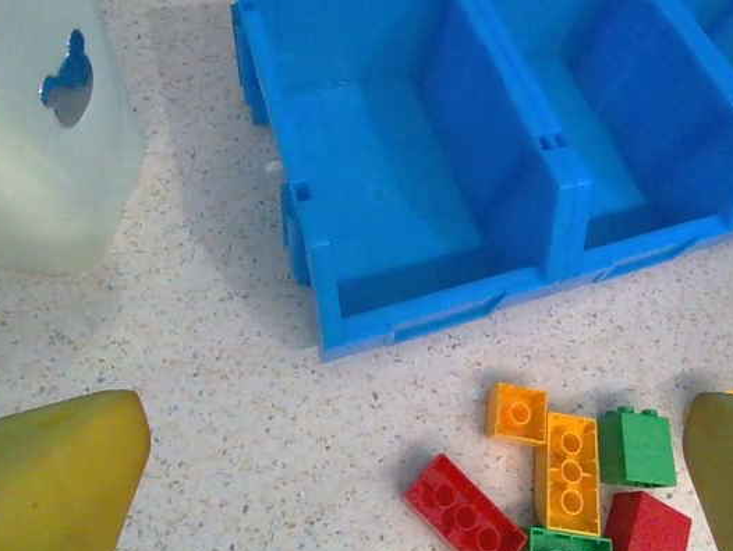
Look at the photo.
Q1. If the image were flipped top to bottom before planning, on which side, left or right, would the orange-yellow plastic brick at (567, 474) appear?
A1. right

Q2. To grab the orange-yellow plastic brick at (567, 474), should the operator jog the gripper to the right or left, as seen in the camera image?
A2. right

